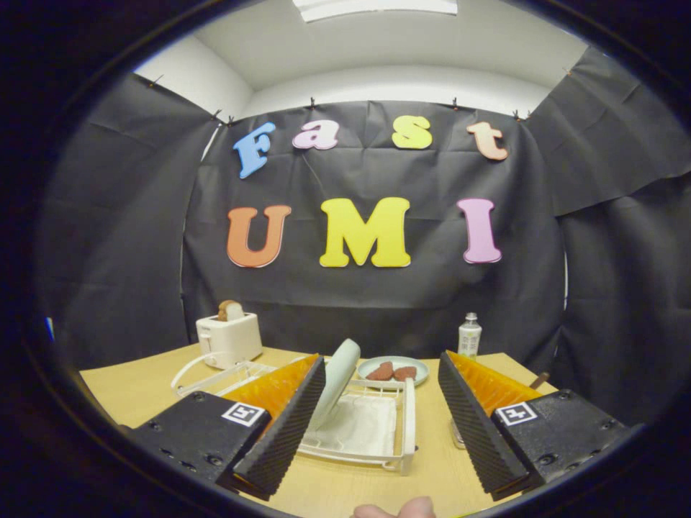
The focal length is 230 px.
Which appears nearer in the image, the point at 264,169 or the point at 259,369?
the point at 259,369

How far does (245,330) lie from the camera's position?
0.628 metres

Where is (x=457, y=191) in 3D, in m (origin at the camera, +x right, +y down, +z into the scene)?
(0.463, -0.335, 0.864)

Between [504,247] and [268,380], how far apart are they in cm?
98.1

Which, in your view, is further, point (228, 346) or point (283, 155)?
point (283, 155)

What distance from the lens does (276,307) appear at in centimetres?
89.7

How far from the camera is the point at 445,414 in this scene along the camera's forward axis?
1.096 ft

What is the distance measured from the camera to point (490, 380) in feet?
0.271

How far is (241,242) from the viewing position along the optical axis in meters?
0.946

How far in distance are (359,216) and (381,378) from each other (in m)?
0.669

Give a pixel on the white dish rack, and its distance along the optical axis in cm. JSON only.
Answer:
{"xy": [408, 424], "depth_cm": 20.6}

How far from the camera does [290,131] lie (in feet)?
3.294

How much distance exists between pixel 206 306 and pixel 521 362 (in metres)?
1.464

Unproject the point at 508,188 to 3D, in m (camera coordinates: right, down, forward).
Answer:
(0.700, -0.369, 0.792)

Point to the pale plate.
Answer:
[338, 380]

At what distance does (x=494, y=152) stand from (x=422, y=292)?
0.864 meters

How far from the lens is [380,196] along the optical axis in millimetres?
907

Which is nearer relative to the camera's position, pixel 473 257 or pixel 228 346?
pixel 228 346

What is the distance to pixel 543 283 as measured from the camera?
0.712 m
